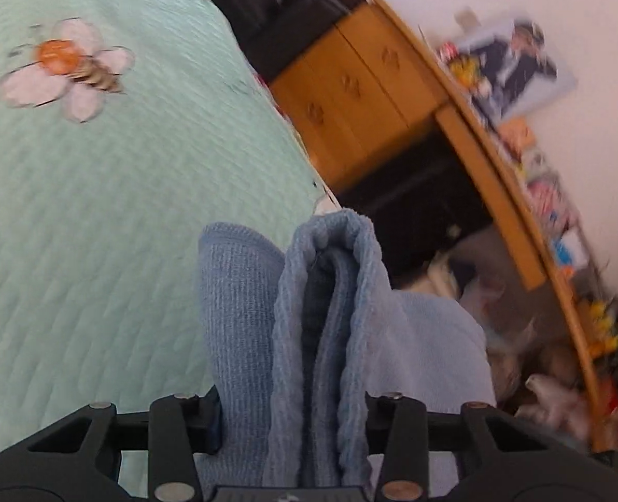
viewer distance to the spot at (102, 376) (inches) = 8.6
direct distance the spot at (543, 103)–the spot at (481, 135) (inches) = 22.6
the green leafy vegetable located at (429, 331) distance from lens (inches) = No green leafy vegetable in view.
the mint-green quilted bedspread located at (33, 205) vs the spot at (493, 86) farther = spot at (493, 86)
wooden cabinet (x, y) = (360, 86)
